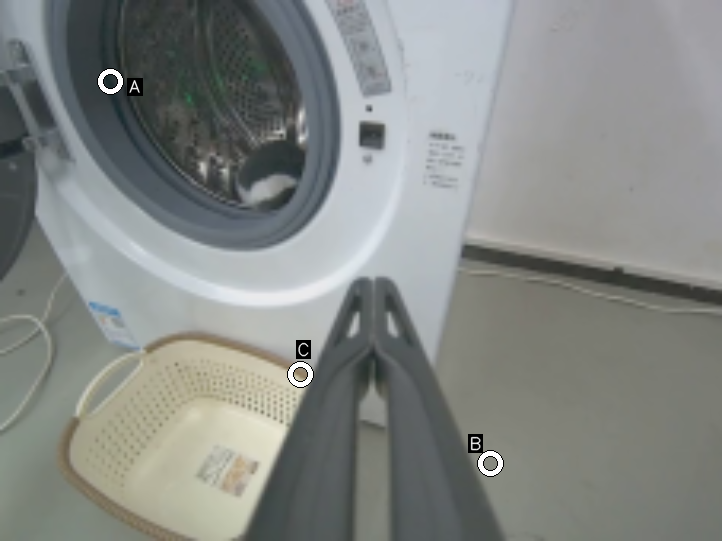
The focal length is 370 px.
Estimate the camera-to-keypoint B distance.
~567 millimeters.

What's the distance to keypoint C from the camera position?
~514 millimeters.

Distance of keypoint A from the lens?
~446 millimeters.

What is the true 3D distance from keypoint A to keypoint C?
~447 millimeters.

